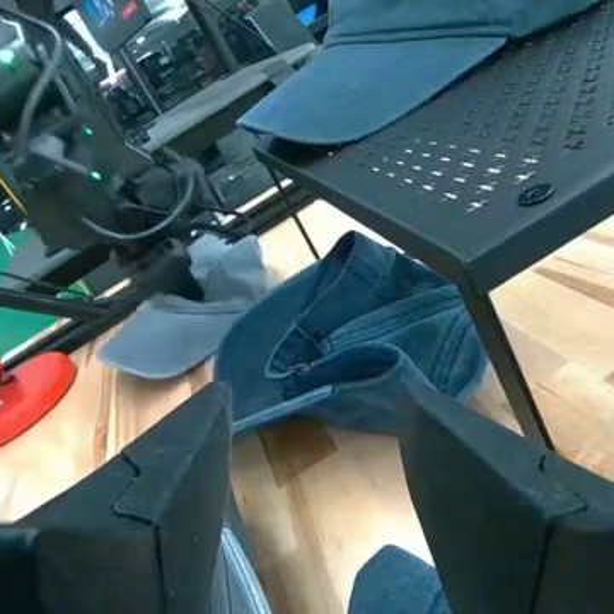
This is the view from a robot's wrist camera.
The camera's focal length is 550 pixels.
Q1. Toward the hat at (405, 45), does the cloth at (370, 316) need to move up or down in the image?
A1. up

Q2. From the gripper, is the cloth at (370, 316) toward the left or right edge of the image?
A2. right

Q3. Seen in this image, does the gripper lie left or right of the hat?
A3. left

